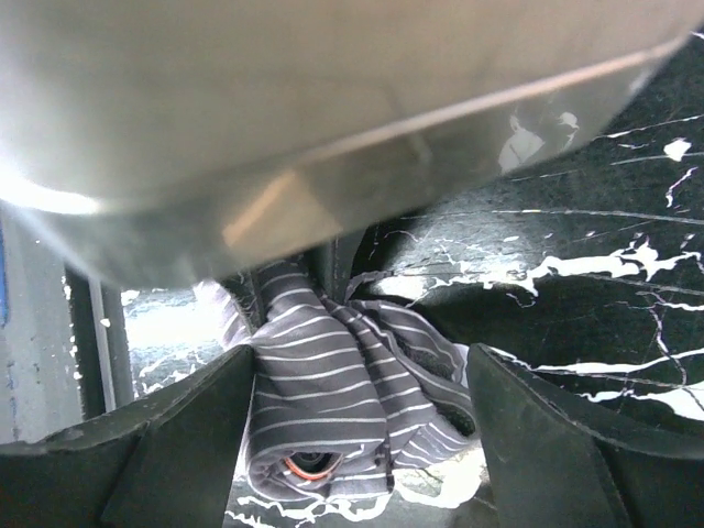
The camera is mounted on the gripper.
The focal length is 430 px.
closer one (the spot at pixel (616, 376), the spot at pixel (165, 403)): spot at pixel (165, 403)
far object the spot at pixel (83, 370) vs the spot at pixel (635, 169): spot at pixel (83, 370)
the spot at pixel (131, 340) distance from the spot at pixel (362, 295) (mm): 139
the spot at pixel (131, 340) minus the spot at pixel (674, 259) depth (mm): 97
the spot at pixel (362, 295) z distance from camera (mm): 177
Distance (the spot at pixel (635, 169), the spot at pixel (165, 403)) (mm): 148
